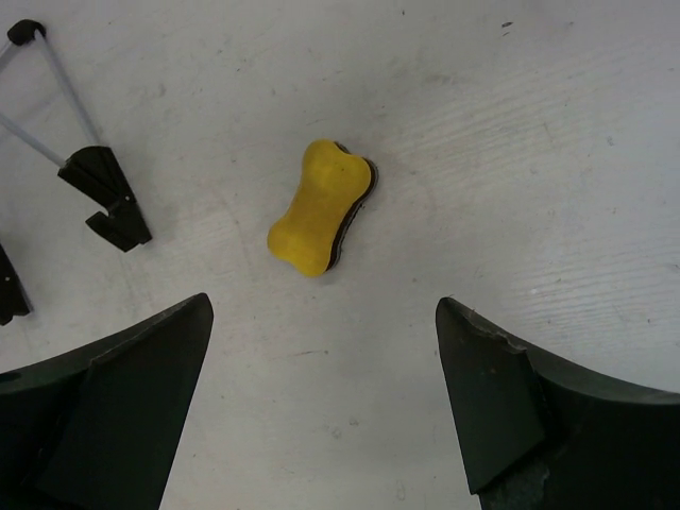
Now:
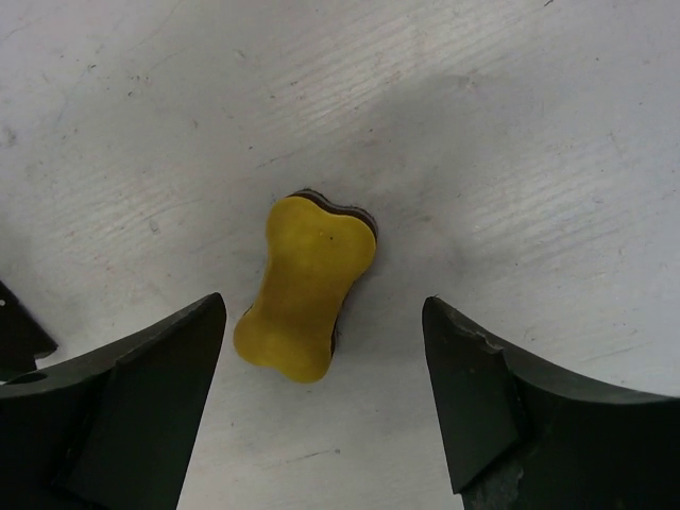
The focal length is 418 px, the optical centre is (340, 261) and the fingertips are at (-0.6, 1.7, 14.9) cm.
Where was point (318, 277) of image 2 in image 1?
[330, 196]
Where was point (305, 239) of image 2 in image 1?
[325, 169]
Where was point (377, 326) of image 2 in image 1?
[371, 250]
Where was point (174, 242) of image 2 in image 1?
[244, 171]
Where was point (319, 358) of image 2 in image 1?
[322, 257]
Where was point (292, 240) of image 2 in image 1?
[317, 169]
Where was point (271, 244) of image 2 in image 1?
[303, 171]
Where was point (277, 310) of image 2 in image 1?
[299, 218]
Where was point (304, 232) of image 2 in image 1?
[326, 163]
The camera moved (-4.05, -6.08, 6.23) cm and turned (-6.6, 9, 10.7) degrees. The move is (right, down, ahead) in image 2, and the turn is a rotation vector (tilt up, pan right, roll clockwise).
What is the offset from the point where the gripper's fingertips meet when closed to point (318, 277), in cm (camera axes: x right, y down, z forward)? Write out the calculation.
Same point in image 1: (330, 196)
Lens distortion: small
Corrected for the turn = (330, 196) rotated by (6.6, -9, -10.7) degrees = (246, 153)
Parallax in y = 153 - 277 = -124 px
Pixels from centre = 153 - 261 = -108 px
Depth = (focal length * move down - pixels from centre * move ahead) / parallax = (418 * (-6.08) - (-108) * 6.23) / (-124) = (-2541.44 - (-672.84)) / (-124) = -1868.6 / (-124) = 15.1 cm
Right of the camera = (x - centre x) * depth / focal length = (318 - 340) * 15.1 / 418 = -0.8 cm
Down from the camera = (y - centre y) * depth / focal length = (277 - 261) * 15.1 / 418 = 0.6 cm
Offset = (right, down, depth) - fingertips = (-0.8, 0.6, 15.1) - (-0.6, 1.7, 14.9) = (-0.2, -1.1, 0.2) cm
Would the fingertips close on that exact spot? maybe
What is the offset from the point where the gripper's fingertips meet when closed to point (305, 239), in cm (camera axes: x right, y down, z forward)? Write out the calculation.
Same point in image 1: (325, 169)
Lens distortion: small
Corrected for the turn = (325, 169) rotated by (6.6, -9, -10.7) degrees = (234, 126)
Parallax in y = 126 - 239 = -113 px
Pixels from centre = 126 - 261 = -135 px
Depth = (focal length * move down - pixels from centre * move ahead) / parallax = (418 * (-6.08) - (-135) * 6.23) / (-113) = (-2541.44 - (-841.05)) / (-113) = -1700.39 / (-113) = 15.0 cm
Right of the camera = (x - centre x) * depth / focal length = (305 - 340) * 15.0 / 418 = -1.3 cm
Down from the camera = (y - centre y) * depth / focal length = (239 - 261) * 15.0 / 418 = -0.8 cm
Offset = (right, down, depth) - fingertips = (-1.3, -0.8, 15.0) - (-0.6, 1.7, 14.9) = (-0.7, -2.5, 0.1) cm
Would the fingertips close on that exact spot? no
